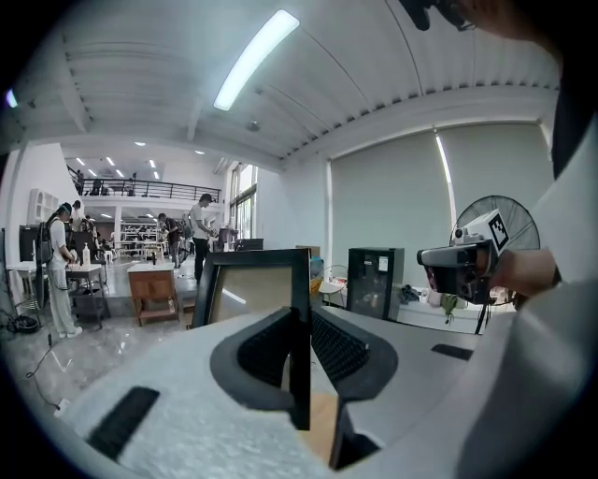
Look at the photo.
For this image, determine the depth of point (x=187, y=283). approx. 2.31 m
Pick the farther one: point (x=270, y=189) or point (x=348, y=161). point (x=270, y=189)
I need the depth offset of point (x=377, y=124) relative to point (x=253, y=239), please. approx. -1.50 m
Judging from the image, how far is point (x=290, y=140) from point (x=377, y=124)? approx. 1.51 m
